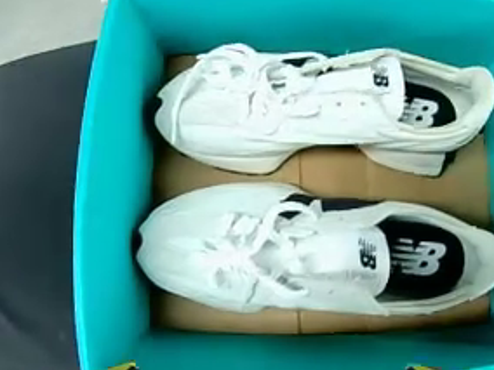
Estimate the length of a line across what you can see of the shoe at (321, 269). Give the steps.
True size ≈ 7.7 cm
Opposite edges: (320, 310), (323, 200)
Size in the image = sqrt((323 - 320)^2 + (310 - 200)^2) = 110 px
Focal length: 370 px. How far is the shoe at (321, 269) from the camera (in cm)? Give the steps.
Distance from the camera = focal length * true size / size in the image = 370 * 7.7 / 110 = 25.9 cm
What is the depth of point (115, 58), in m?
0.227
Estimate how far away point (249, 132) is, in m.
0.274
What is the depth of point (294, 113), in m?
0.255
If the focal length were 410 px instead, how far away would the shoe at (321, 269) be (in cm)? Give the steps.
Distance from the camera = focal length * true size / size in the image = 410 * 7.7 / 110 = 28.7 cm
